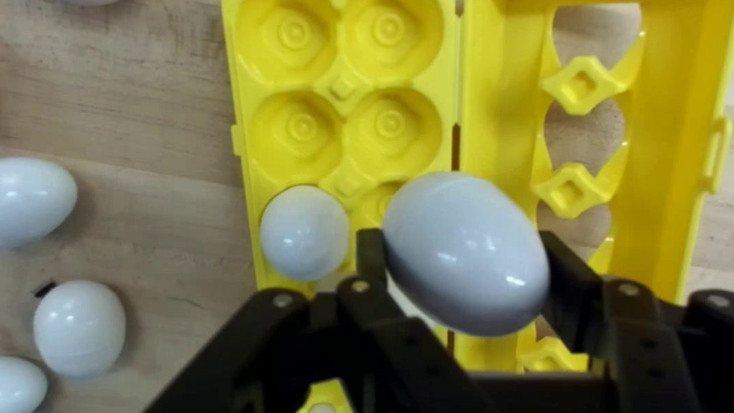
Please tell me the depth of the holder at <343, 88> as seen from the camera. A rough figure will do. 23 cm
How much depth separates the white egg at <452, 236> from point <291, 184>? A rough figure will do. 12 cm
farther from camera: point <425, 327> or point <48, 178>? Point <48, 178>
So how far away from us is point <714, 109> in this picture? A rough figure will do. 19 cm
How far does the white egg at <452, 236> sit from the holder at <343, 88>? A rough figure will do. 11 cm
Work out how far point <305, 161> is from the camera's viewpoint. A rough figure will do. 27 cm
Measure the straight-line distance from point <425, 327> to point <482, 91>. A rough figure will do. 18 cm
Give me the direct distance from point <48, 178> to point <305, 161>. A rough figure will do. 13 cm
